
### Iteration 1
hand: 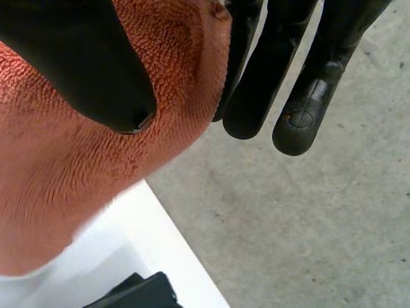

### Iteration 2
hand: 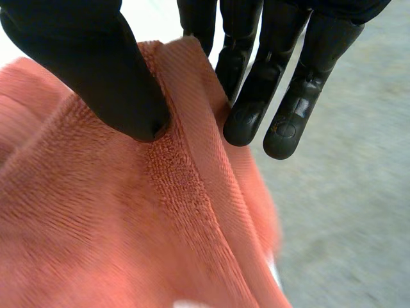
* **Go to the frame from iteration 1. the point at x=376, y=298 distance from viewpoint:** 25.7 in
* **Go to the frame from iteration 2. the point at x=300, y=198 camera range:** 24.1 in
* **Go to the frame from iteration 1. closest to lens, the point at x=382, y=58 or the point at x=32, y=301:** The point at x=32, y=301
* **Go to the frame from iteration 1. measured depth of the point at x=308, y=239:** 26.9 in
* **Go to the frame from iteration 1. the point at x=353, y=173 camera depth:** 25.1 in
